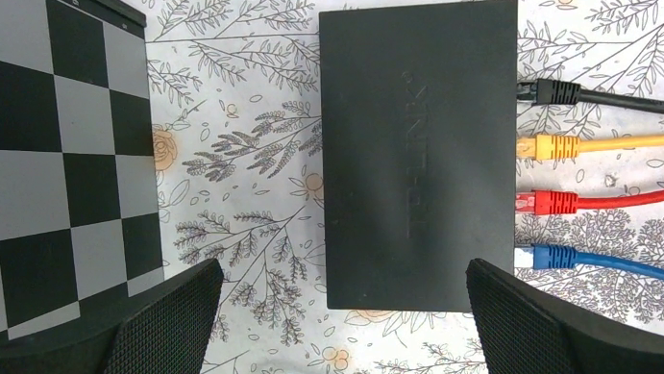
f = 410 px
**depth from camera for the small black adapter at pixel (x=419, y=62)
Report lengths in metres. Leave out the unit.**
0.208

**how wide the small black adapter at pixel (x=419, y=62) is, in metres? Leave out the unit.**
0.097

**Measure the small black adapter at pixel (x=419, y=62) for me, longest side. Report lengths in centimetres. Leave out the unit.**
15.6

